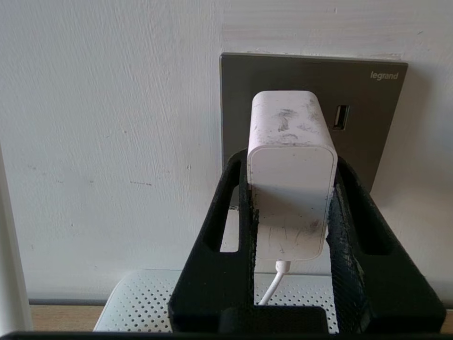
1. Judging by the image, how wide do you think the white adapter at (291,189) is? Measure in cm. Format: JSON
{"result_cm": 3.0}
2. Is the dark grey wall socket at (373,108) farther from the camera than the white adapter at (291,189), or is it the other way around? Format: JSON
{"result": "dark grey wall socket"}
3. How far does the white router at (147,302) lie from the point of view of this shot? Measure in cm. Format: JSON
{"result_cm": 20.8}
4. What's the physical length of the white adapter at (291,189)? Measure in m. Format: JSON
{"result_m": 0.071}
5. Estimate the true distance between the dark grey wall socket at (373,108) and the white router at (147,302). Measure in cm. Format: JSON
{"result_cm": 18.7}
